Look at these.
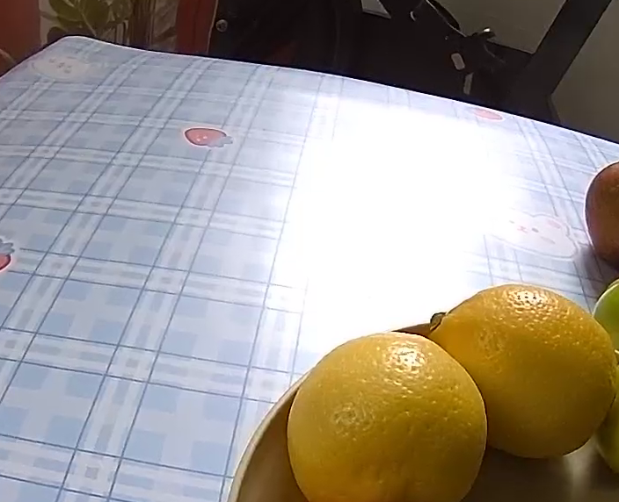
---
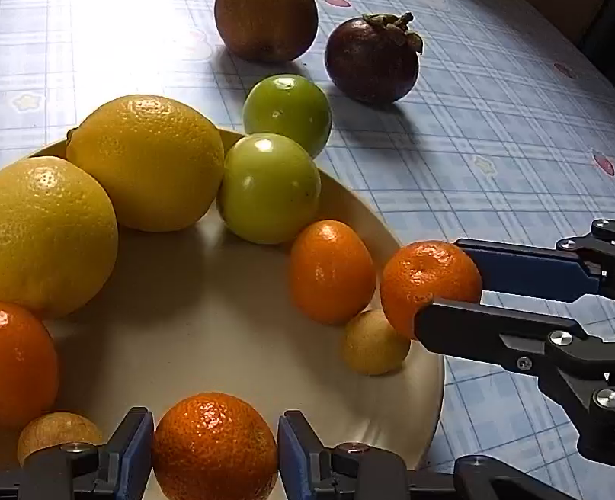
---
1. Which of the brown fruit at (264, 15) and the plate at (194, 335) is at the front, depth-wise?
Should be the plate.
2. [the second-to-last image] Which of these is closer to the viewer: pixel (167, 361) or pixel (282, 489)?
That's pixel (282, 489).
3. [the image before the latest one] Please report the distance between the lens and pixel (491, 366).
0.190 metres from the camera.
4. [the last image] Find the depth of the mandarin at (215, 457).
The camera is 0.135 metres from the mandarin at (215, 457).
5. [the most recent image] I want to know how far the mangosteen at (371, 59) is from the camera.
0.333 metres or so.
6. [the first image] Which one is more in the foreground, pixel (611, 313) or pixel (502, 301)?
Looks like pixel (502, 301).
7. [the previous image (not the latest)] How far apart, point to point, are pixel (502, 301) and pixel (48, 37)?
Looks like 0.845 metres.
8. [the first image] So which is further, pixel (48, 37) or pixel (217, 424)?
The farther one is pixel (48, 37).
